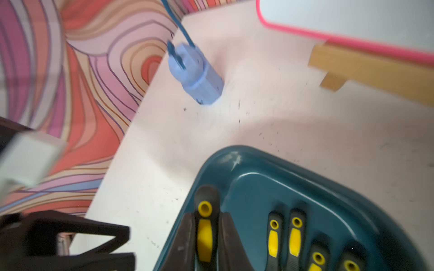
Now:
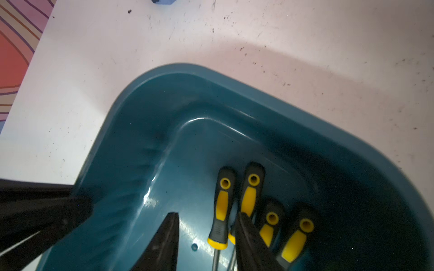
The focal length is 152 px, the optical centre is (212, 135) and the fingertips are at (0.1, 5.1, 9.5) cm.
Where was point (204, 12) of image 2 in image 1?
[233, 109]
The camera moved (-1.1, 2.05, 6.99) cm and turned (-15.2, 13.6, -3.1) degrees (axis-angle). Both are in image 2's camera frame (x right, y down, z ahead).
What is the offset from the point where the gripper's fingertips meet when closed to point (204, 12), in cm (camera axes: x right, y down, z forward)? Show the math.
Match in image 1: (233, 109)
Lens distortion: small, but non-square pixels can throw off triangulation
Depth by eye ≈ 16.7 cm
Right of the camera ≈ -0.8 cm
Down from the camera ≈ -12.6 cm
Offset = (right, down, depth) - fingertips = (-0.8, -12.6, 16.7) - (0.1, 5.1, 9.5) = (-0.9, -17.7, 7.2) cm
Between the fingers? no
